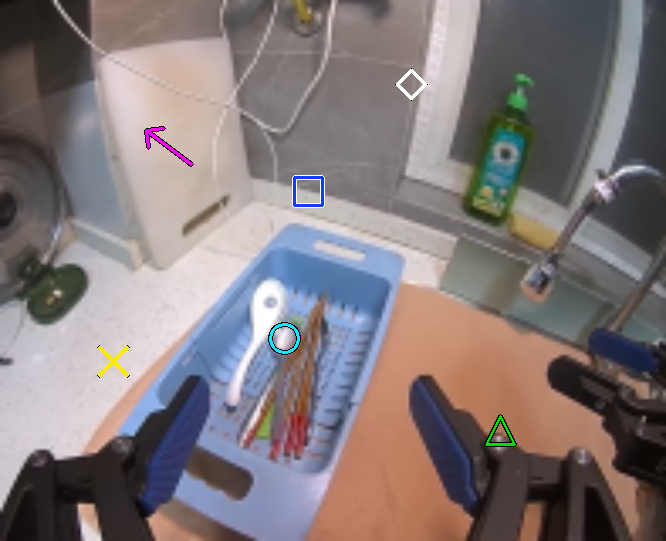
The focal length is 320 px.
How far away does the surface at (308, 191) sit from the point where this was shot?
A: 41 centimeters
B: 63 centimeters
B
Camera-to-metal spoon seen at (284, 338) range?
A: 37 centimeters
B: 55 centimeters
A
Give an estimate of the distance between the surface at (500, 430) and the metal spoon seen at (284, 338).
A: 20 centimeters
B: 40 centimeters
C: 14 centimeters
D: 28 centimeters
D
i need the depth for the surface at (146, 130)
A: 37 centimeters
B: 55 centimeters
A
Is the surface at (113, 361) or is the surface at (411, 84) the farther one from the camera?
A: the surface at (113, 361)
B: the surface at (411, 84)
B
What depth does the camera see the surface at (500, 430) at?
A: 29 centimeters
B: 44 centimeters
A
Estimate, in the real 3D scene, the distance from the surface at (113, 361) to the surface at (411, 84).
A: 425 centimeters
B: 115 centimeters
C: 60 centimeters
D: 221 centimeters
C
